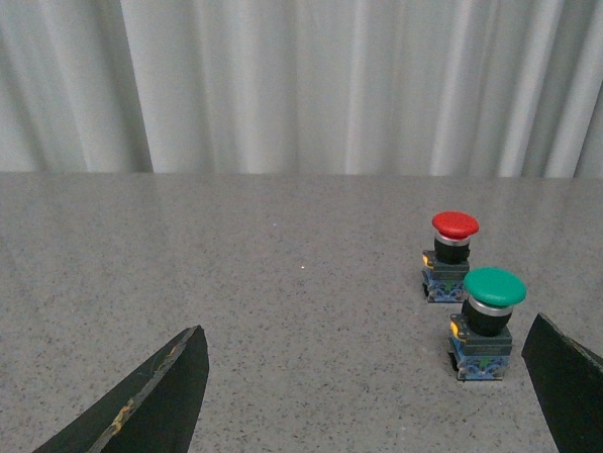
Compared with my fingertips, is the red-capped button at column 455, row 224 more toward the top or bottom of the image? top
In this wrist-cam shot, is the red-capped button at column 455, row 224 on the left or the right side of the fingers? right
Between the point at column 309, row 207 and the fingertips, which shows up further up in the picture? the point at column 309, row 207
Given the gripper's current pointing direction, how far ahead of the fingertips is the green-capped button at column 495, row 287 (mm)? 133
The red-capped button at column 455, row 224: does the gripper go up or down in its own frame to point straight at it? down
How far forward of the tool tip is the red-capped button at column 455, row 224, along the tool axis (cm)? 22.3
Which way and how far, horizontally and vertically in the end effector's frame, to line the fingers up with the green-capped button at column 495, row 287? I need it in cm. right: 10.2 and down: 8.1
